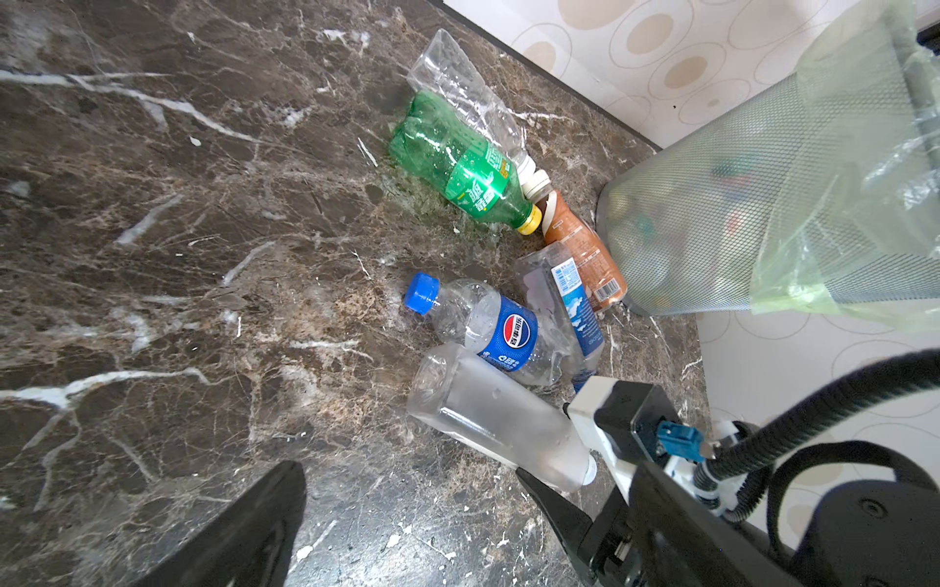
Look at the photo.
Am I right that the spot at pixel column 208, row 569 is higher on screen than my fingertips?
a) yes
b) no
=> b) no
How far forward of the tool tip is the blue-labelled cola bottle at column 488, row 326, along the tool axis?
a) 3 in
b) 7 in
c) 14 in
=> b) 7 in
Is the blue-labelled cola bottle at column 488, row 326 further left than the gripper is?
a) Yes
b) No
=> b) No
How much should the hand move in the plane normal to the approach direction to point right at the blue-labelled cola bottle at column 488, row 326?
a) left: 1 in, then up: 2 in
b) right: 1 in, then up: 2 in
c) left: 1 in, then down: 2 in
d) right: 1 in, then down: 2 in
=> d) right: 1 in, then down: 2 in
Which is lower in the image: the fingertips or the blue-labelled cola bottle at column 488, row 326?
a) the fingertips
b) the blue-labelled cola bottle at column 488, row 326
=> a) the fingertips
